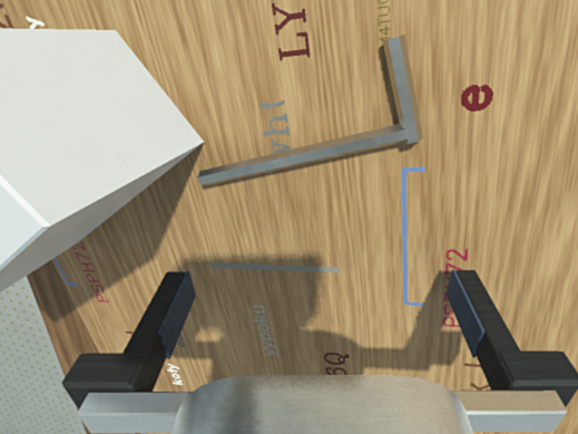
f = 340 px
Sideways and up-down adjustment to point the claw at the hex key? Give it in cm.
Translate 1 cm to the right and 5 cm up.

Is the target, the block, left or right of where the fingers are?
Left, no doubt.

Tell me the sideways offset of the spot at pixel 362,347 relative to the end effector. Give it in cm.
Just about 2 cm to the right.

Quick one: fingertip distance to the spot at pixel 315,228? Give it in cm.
Looks like 2 cm.

